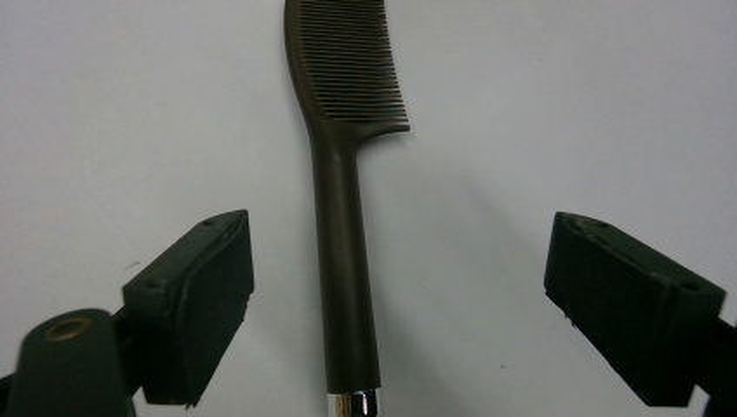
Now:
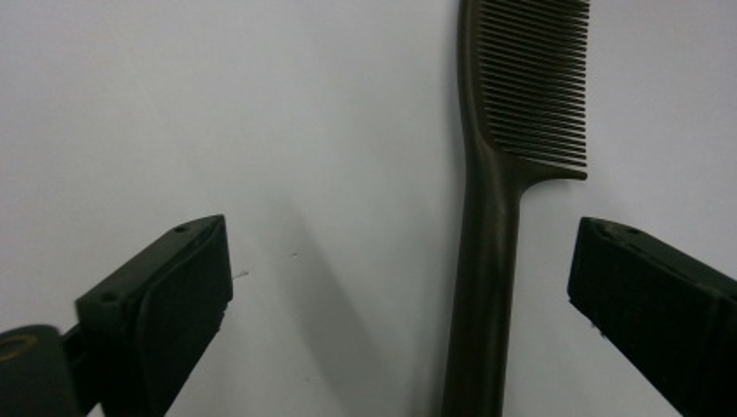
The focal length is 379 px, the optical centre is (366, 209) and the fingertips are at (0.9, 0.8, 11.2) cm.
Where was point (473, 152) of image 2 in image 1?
[311, 123]
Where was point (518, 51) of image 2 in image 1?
[333, 43]
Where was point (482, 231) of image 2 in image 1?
[329, 188]
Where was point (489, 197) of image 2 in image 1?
[329, 157]
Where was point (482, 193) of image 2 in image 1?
[324, 157]
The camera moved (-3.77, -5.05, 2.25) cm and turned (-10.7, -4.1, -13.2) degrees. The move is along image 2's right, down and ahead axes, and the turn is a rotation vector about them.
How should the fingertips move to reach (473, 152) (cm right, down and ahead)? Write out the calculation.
Match in image 1: (311, 123)
Lens distortion: small
Corrected for the turn = (311, 123) rotated by (10.7, 4.1, 13.2) degrees = (366, 38)
Shift in y = 38 - 152 = -114 px
Pixels from centre = 38 - 209 = -171 px
Depth = (focal length * move down - pixels from centre * move ahead) / shift = (379 * (-5.05) - (-171) * 2.25) / (-114) = (-1913.95 - (-384.75)) / (-114) = -1529.2 / (-114) = 13.4 cm
Right of the camera = (x - centre x) * depth / focal length = (473 - 366) * 13.4 / 379 = 3.8 cm
Down from the camera = (y - centre y) * depth / focal length = (152 - 209) * 13.4 / 379 = -2.0 cm
From the fingertips = (right, down, depth) - fingertips = (3.8, -2.0, 13.4) - (0.9, 0.8, 11.2) = (2.9, -2.8, 2.2) cm
Would the fingertips close on that exact spot? no
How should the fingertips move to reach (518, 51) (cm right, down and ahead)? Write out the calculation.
Match in image 1: (333, 43)
Lens distortion: small
Corrected for the turn = (333, 43) rotated by (10.7, 4.1, 13.2) degrees = (410, -50)
Shift in x = 410 - 518 = -108 px
Pixels from centre = 410 - 366 = 44 px
Depth = (focal length * move right - pixels from centre * move ahead) / shift = (379 * (-3.77) - 44 * 2.25) / (-108) = (-1428.83 - 99) / (-108) = -1527.83 / (-108) = 14.1 cm
Right of the camera = (x - centre x) * depth / focal length = (518 - 366) * 14.1 / 379 = 5.7 cm
Down from the camera = (y - centre y) * depth / focal length = (51 - 209) * 14.1 / 379 = -5.9 cm
From the fingertips = (right, down, depth) - fingertips = (5.7, -5.9, 14.1) - (0.9, 0.8, 11.2) = (4.8, -6.7, 2.9) cm
Would the fingertips close on that exact spot? no
